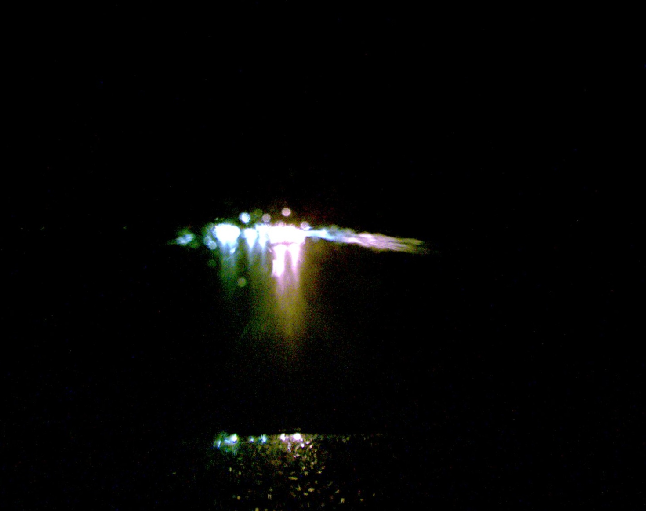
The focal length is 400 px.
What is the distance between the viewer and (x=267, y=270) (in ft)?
50.0

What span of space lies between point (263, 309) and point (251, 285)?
11.1ft

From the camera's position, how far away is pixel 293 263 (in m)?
17.2

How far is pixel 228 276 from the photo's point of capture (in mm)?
13519

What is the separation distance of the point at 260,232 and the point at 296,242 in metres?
21.9

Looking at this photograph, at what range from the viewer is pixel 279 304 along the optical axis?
8711mm

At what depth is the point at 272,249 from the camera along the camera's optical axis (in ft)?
86.8

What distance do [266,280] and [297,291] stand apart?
2393 millimetres

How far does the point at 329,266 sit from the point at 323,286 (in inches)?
197

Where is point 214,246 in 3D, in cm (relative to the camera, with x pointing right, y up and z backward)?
(-927, 76, -3390)

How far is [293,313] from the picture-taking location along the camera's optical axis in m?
7.79

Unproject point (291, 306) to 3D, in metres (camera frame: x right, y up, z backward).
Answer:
(-0.65, -1.04, -8.31)

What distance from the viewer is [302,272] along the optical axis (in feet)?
45.0

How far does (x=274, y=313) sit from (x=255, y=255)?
49.0ft

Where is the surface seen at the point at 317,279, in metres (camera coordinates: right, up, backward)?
(-0.19, -0.72, -12.47)

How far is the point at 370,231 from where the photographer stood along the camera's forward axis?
40250mm

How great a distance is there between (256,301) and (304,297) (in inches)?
43.6

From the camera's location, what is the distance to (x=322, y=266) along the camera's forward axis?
16311 mm
